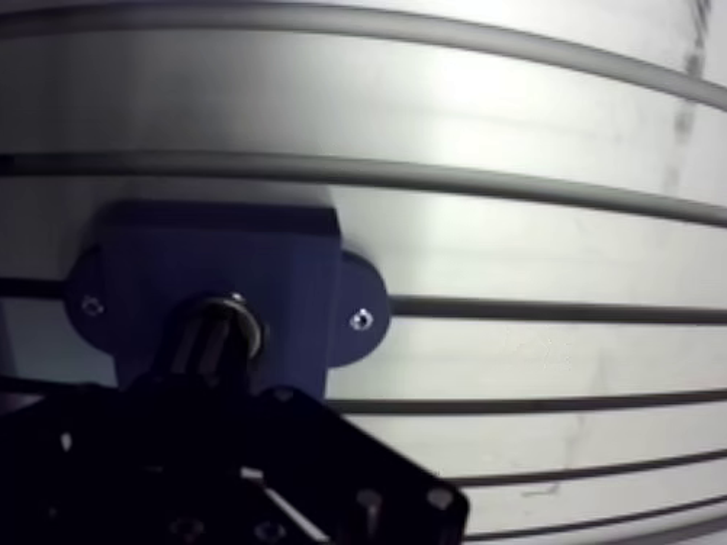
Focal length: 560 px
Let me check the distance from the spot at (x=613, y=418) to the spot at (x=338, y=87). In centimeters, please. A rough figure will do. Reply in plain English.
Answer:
From the spot at (x=613, y=418) to the spot at (x=338, y=87) it is 21 cm.
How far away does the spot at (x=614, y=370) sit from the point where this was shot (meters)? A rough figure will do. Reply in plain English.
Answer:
Along the camera's viewing axis, the spot at (x=614, y=370) is 0.24 m out.
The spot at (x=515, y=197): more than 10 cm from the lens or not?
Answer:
Yes.
